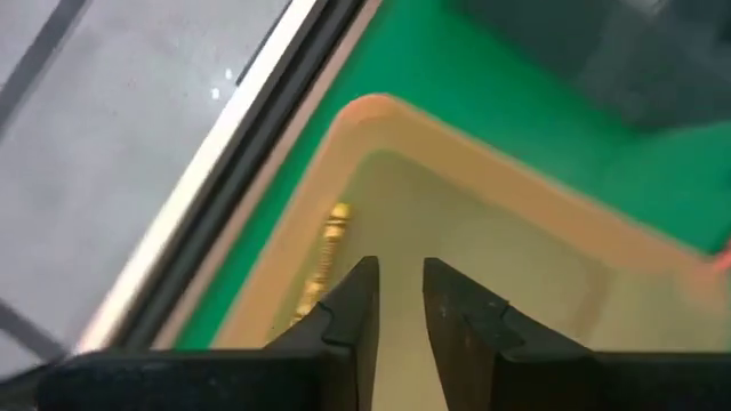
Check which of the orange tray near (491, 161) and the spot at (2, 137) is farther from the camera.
The spot at (2, 137).
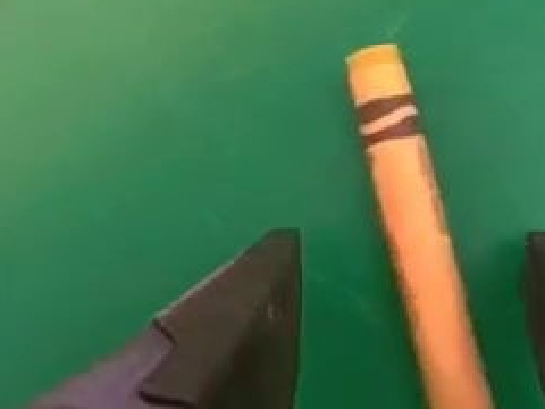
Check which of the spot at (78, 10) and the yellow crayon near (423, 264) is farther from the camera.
The spot at (78, 10).
